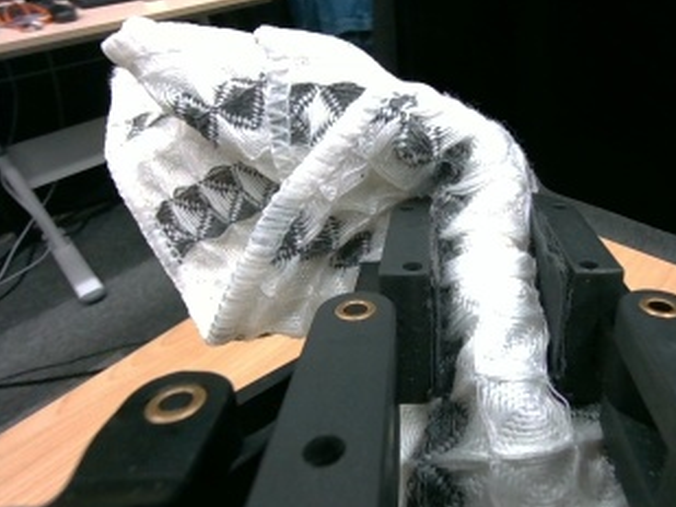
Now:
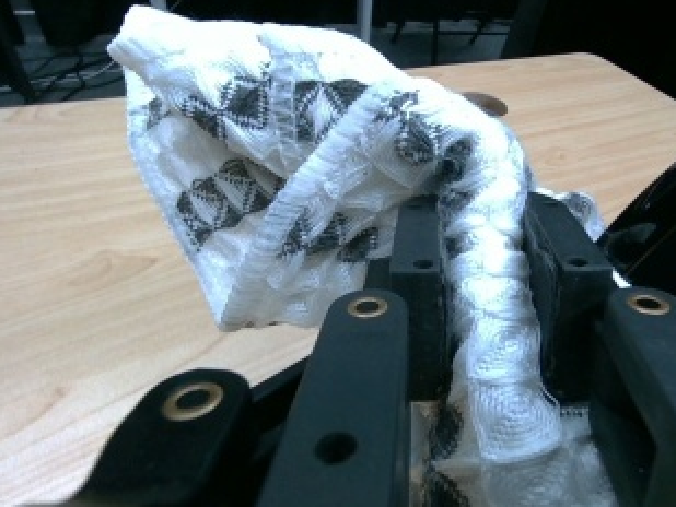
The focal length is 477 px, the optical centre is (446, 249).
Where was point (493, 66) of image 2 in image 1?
hidden
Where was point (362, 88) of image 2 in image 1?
moved
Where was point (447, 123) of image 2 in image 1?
moved
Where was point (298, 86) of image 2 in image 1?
moved
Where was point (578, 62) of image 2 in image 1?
hidden
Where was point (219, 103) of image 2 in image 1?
moved
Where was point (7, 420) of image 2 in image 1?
out of view
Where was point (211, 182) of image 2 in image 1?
moved
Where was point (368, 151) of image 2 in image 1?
moved
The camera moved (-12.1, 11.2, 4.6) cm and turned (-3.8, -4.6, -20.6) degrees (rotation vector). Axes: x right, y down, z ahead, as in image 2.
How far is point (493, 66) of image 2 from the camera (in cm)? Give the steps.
In image 1: hidden, so can't triangulate
Depth by eye ≈ 52.5 cm
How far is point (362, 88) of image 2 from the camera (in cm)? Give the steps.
In image 1: it moved, so can't triangulate
Depth by eye ≈ 10.2 cm
